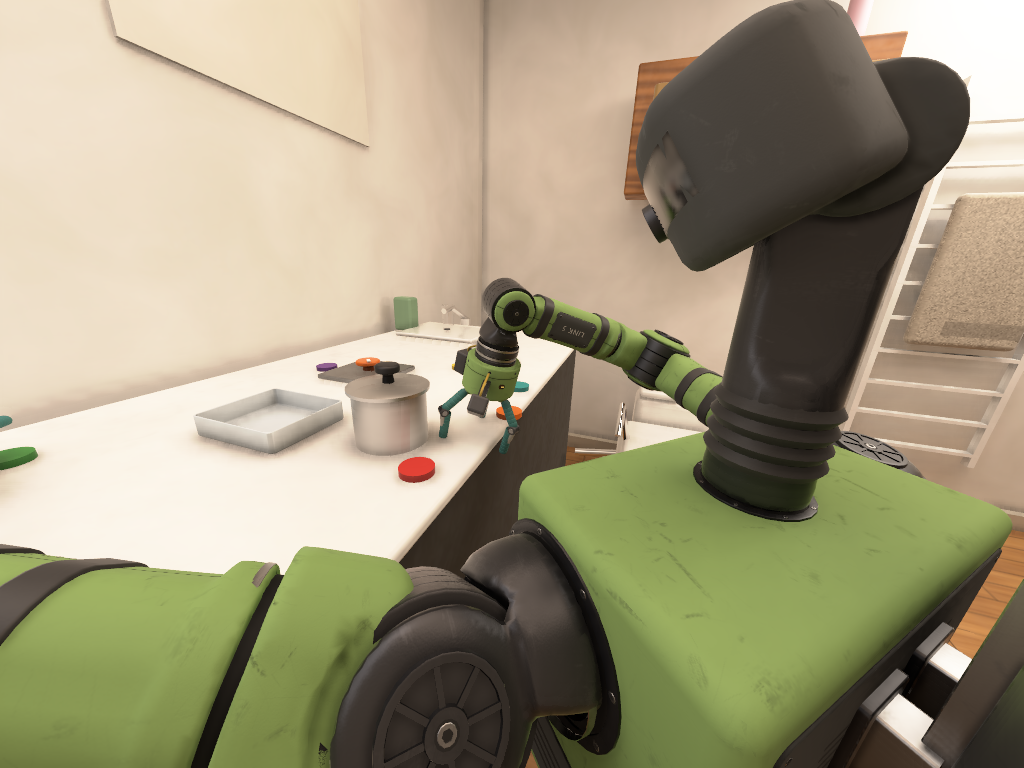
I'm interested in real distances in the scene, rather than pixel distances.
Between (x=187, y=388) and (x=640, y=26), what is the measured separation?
2289 mm

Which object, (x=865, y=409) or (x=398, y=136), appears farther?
(x=865, y=409)

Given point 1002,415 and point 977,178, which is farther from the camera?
point 1002,415

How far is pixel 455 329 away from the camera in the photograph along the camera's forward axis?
141.4 cm

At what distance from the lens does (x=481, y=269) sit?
7.405 ft

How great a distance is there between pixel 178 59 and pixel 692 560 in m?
1.19

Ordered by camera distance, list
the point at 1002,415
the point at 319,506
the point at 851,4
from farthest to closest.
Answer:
the point at 1002,415
the point at 851,4
the point at 319,506

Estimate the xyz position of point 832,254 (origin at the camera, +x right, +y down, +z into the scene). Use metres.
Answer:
(0.155, -0.063, 0.174)

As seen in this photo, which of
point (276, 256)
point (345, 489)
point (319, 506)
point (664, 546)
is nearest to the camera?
point (664, 546)

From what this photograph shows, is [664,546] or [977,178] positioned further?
[977,178]

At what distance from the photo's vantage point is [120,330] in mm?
706

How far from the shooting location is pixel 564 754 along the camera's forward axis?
22.1 centimetres

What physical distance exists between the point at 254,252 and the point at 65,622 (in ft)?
3.40

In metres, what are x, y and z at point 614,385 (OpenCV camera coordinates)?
(0.626, 0.009, 2.201)

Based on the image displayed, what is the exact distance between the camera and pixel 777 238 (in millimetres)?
183

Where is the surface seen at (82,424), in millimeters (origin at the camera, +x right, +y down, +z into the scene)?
(-695, 66, 583)

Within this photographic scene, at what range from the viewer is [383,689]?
0.465ft

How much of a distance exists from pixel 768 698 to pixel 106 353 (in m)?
1.05

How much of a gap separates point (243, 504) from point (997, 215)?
8.220 ft

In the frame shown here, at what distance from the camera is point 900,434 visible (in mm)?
1804

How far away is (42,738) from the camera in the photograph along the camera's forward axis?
116mm

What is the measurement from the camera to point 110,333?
0.69 m

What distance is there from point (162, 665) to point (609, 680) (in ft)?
0.58
